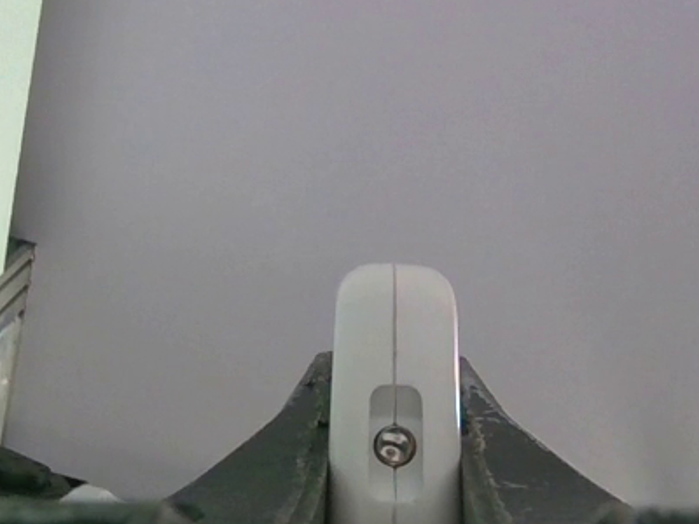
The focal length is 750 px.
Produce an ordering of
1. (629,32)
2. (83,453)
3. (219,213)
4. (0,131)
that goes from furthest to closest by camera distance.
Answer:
(83,453) > (219,213) > (629,32) > (0,131)

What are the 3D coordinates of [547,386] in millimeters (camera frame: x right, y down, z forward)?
(225, 141, 831)

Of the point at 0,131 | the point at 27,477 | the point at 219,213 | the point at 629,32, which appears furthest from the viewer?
the point at 219,213

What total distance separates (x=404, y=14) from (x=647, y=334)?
0.430m

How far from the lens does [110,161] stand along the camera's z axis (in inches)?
29.52

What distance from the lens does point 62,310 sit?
81.0 centimetres

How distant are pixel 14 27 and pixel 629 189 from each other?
0.571 meters

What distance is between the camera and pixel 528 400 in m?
0.840

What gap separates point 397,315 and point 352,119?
2.110 feet

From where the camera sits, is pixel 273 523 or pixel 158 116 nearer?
pixel 273 523

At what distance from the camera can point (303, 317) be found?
806 millimetres

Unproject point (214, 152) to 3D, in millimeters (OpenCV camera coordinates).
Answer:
(-130, -106, 744)

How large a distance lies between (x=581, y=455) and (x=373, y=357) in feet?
2.756

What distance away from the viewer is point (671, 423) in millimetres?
847

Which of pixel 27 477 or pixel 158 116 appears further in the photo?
pixel 158 116

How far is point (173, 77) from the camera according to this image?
0.719 meters

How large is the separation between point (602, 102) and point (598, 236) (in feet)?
0.457

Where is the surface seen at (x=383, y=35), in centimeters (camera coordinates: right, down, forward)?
(3.3, -21.0, 70.0)

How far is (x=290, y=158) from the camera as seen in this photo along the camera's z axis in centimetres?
74.4

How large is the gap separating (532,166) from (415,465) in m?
0.682

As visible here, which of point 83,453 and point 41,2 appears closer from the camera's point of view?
point 41,2

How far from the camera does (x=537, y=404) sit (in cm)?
84.1

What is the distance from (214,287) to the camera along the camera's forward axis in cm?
79.6
